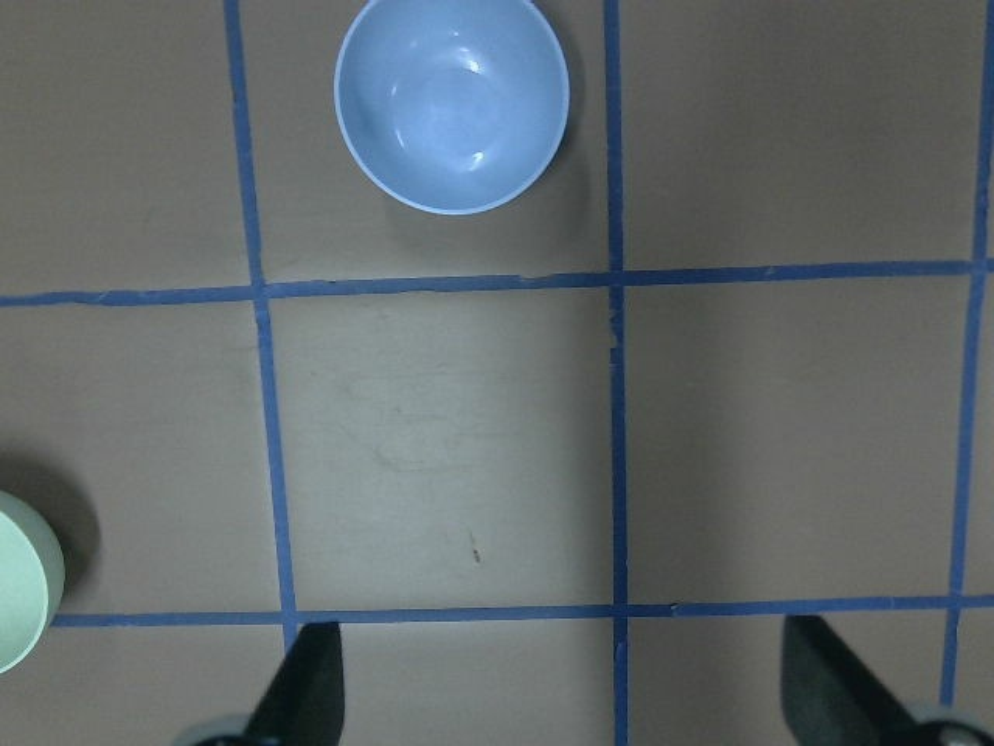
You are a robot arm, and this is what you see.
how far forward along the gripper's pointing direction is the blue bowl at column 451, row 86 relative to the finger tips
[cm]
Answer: about 31.8 centimetres
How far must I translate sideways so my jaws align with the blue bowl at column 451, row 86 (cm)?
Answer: left: 4.6 centimetres
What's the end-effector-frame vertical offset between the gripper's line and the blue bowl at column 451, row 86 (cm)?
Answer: up: 20.5 centimetres
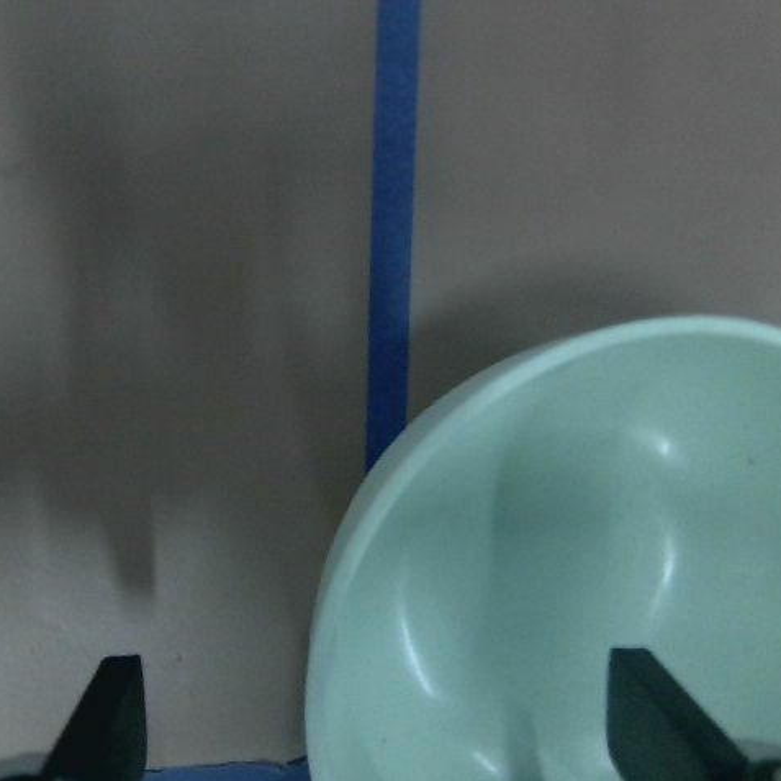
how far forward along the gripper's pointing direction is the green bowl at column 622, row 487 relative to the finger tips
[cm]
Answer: about 3.2 centimetres
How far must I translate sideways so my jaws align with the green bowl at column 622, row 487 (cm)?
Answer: right: 6.4 centimetres
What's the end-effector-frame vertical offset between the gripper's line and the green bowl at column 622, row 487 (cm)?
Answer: up: 3.2 centimetres
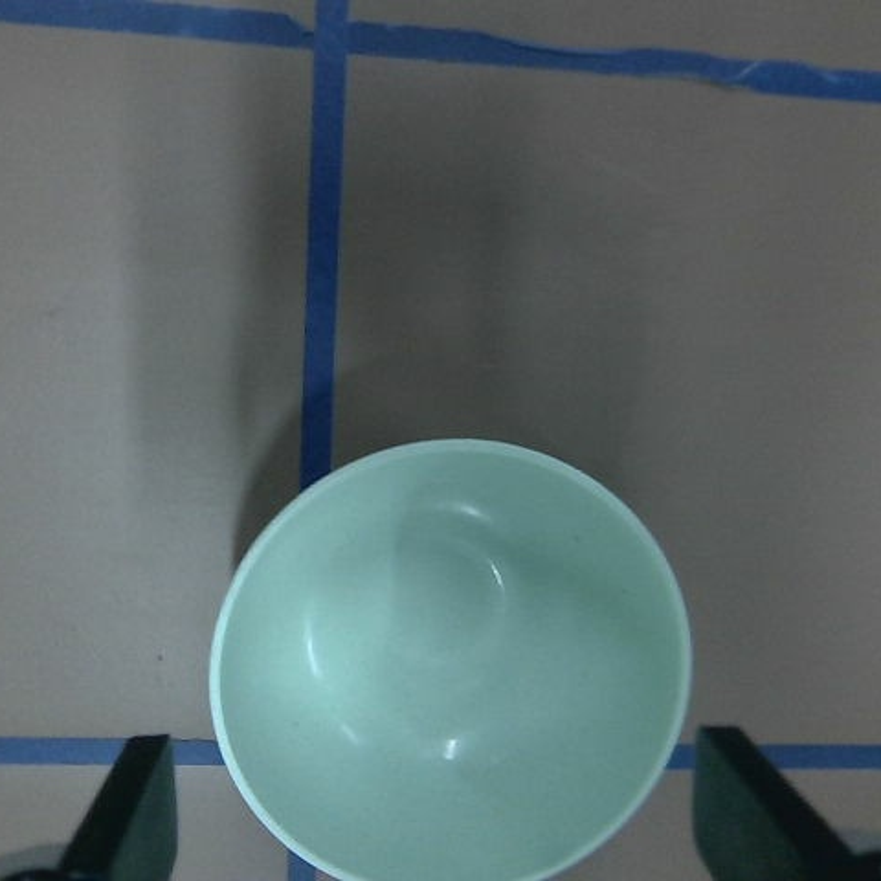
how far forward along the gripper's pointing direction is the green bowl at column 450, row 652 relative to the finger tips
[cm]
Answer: about 12.3 centimetres
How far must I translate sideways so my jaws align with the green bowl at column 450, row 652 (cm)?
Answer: right: 1.6 centimetres
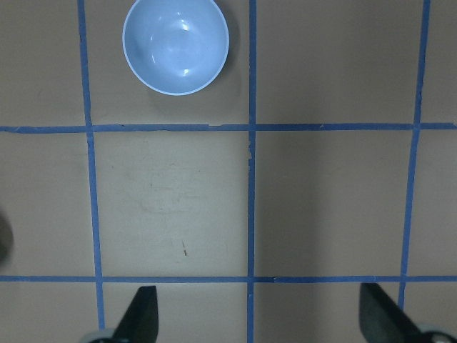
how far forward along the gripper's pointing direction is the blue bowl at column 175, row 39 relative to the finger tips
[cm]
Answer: about 32.3 centimetres
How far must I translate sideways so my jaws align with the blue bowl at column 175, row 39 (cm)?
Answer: left: 9.1 centimetres
